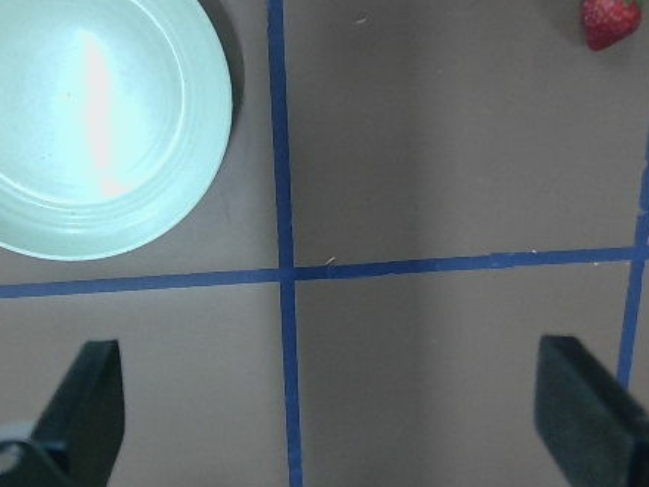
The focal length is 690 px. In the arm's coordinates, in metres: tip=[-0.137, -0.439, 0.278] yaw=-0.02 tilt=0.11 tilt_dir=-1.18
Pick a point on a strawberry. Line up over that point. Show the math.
Strawberry: at (612, 8)
Going straight down, the gripper lands at: (286, 109)
Gap right in the image ≈ 0.183 m
Gap up in the image ≈ 0.059 m
Image right, in the arm's axes = (cos(yaw), sin(yaw)) = (cos(-0.02), sin(-0.02)) = (1.000, -0.020)
Image up, in the arm's axes = (-sin(yaw), cos(yaw)) = (0.020, 1.000)
Move = gap right × image right + gap up × image up = 0.183 × (1.000, -0.020) + 0.059 × (0.020, 1.000) = (0.184, 0.055) m
New position = tip + move = (-0.137, -0.439) + (0.184, 0.055) = (0.047, -0.384) m
Distance to move = √(0.184² + 0.055²) = 0.192 m
Already lined up (within 0.02 m)? 0.192 ≥ 0.02, so no
